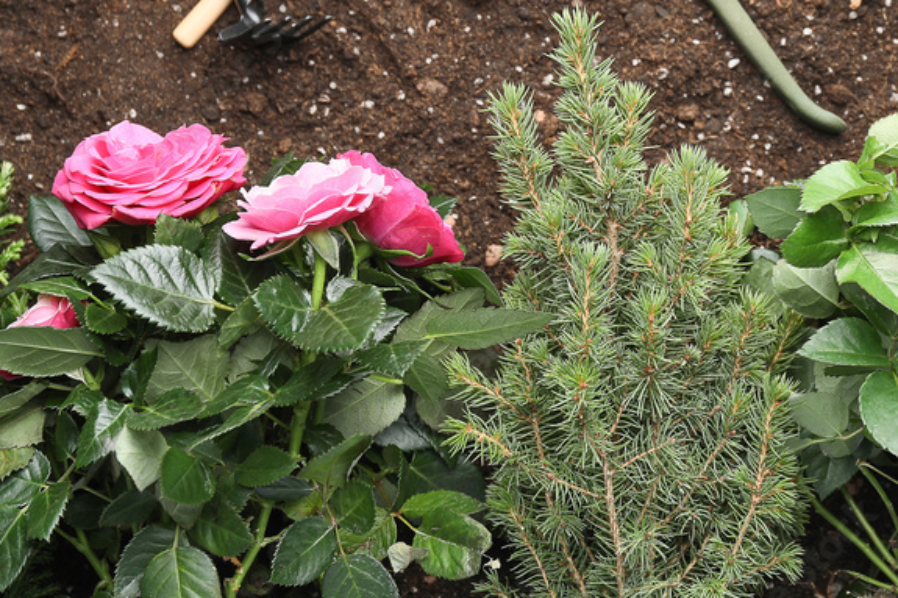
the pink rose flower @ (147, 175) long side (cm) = 6.5
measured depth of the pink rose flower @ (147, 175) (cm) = 47.3
